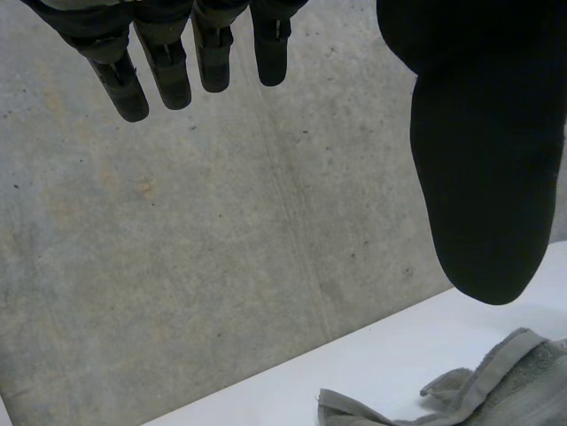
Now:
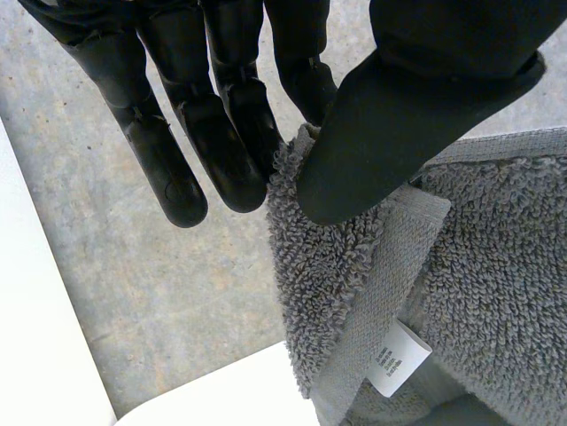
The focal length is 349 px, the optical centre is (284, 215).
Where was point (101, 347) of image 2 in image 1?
[20, 403]
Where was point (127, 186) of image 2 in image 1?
[60, 232]
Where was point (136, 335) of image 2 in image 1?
[62, 389]
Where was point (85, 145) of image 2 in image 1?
[11, 184]
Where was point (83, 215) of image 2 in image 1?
[6, 260]
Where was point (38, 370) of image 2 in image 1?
out of view
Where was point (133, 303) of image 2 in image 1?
[60, 356]
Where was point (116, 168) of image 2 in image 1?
[48, 211]
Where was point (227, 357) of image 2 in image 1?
[160, 408]
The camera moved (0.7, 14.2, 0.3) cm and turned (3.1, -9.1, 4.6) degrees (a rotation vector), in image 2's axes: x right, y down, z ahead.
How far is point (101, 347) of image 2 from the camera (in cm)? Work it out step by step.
Same point in image 1: (20, 403)
Lens distortion: small
Corrected for the turn = (20, 403) rotated by (-3.1, 9.1, -4.6) degrees = (107, 426)
Parallax in y = 426 - 347 = 79 px
Pixels from centre = 426 - 215 = 211 px
Depth = (focal length * move down - pixels from centre * move ahead) / parallax = (349 * 14.2 - 211 * 0.3) / 79 = (4955.8 - 63.3) / 79 = 4892.5 / 79 = 61.9 cm
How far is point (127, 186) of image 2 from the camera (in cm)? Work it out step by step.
Same point in image 1: (60, 232)
Lens distortion: small
Corrected for the turn = (60, 232) rotated by (-3.1, 9.1, -4.6) degrees = (133, 263)
Parallax in y = 263 - 186 = 77 px
Pixels from centre = 263 - 215 = 48 px
Depth = (focal length * move down - pixels from centre * move ahead) / parallax = (349 * 14.2 - 48 * 0.3) / 77 = (4955.8 - 14.4) / 77 = 4941.4 / 77 = 64.2 cm
